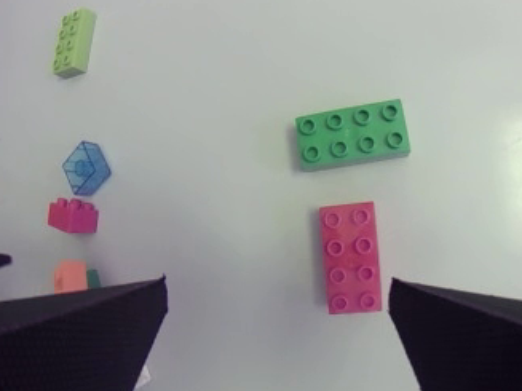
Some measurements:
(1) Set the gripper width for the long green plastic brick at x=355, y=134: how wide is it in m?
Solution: 0.031 m
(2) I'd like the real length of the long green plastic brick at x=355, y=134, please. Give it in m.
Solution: 0.062 m
